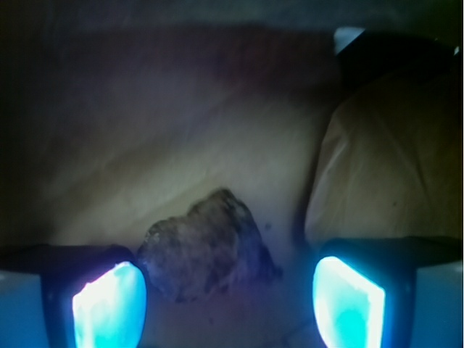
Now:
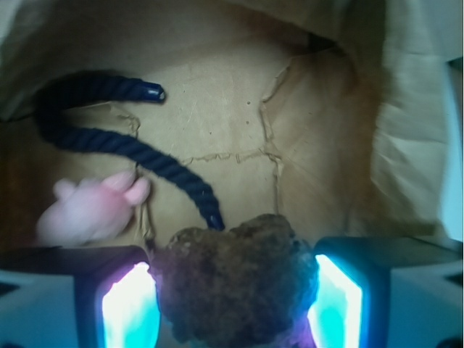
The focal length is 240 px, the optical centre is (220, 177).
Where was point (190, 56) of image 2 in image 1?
[118, 177]
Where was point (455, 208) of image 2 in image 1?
out of view
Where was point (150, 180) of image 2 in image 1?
out of view
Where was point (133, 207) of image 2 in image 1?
out of view
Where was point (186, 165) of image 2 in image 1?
out of view
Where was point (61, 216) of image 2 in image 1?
out of view
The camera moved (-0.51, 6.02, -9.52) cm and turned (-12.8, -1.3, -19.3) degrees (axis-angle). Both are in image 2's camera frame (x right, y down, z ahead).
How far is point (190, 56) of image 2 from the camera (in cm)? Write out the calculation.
Same point in image 1: (118, 177)
Lens distortion: small
With the camera's turn undone = (118, 177) rotated by (12.8, 1.3, 19.3) degrees = (135, 89)
Shift in x = 135 - 190 = -55 px
Pixels from centre = 135 - 220 = -85 px
Depth = (focal length * move right - pixels from centre * move ahead) / shift = (240 * (-0.51) - (-85) * (-9.52)) / (-55) = (-122.4 - 809.2) / (-55) = -931.6 / (-55) = 16.9 cm
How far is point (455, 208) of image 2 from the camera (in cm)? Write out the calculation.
Same point in image 1: out of view, so can't triangulate
Depth by eye ≈ 20.0 cm
